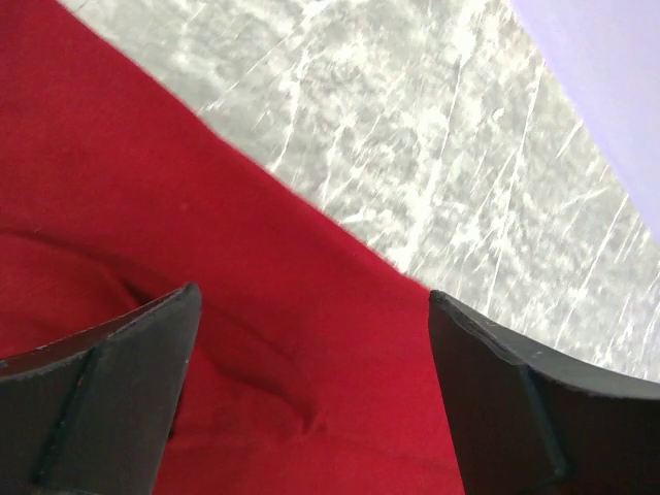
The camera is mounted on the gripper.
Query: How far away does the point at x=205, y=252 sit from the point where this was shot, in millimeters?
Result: Depth: 210 millimeters.
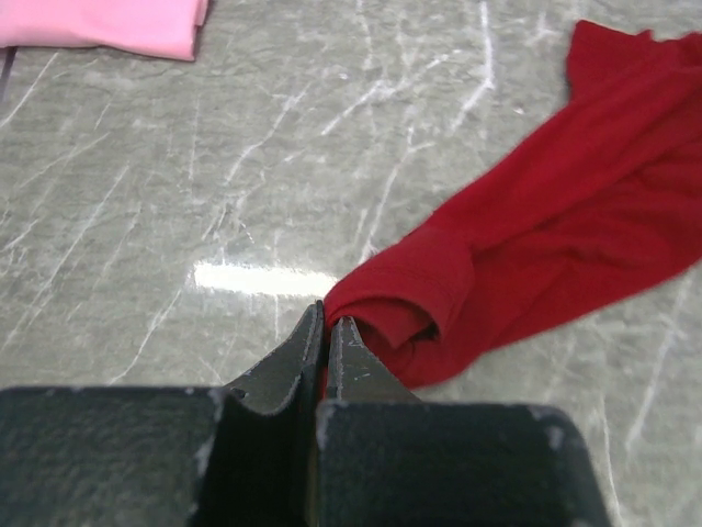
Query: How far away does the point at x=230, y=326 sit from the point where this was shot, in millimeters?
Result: Depth: 374 millimeters.
